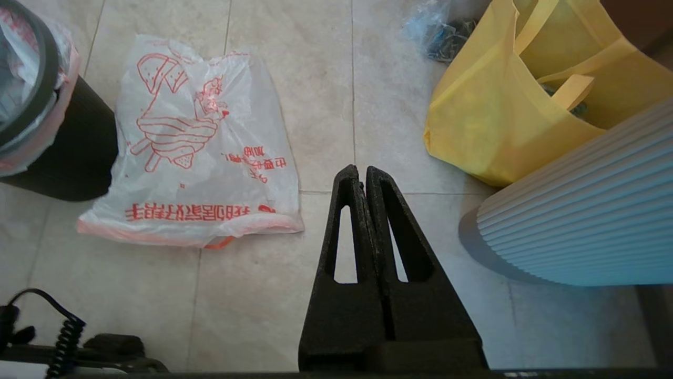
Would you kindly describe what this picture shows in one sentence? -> A black gripper points over a tiled floor, with a white plastic bag printed in red and a dark lined bin on the left, and a yellow bag and a light blue ribbed container on the right.
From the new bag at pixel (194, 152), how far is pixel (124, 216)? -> 15.6 cm.
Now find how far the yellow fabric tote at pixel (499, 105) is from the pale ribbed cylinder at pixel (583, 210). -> 22.6 cm.
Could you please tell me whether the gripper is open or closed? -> It looks closed.
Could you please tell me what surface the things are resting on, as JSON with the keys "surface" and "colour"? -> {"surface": "tiled floor", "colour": "light beige-grey"}
